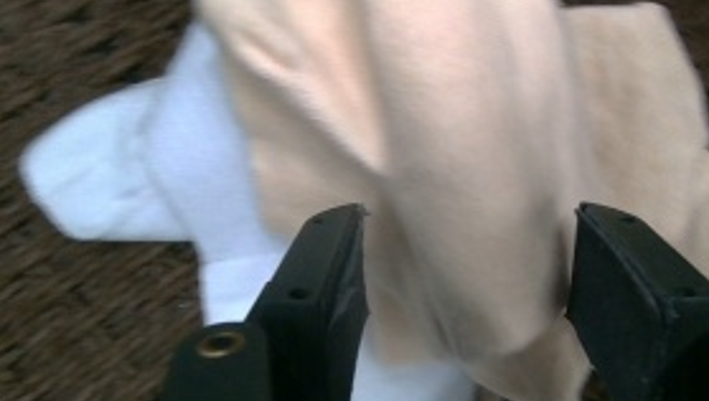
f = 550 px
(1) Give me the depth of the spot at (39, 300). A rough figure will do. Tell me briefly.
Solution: The spot at (39, 300) lies at roughly 16 centimeters from the camera.
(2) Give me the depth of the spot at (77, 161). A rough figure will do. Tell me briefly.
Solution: The spot at (77, 161) lies at roughly 16 centimeters from the camera.
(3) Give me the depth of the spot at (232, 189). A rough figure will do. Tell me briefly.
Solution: The spot at (232, 189) lies at roughly 15 centimeters from the camera.
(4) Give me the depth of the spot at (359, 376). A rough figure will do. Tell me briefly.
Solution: The spot at (359, 376) lies at roughly 15 centimeters from the camera.
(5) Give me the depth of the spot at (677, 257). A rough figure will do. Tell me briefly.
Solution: The spot at (677, 257) lies at roughly 7 centimeters from the camera.
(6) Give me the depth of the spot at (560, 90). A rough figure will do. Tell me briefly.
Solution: The spot at (560, 90) lies at roughly 9 centimeters from the camera.
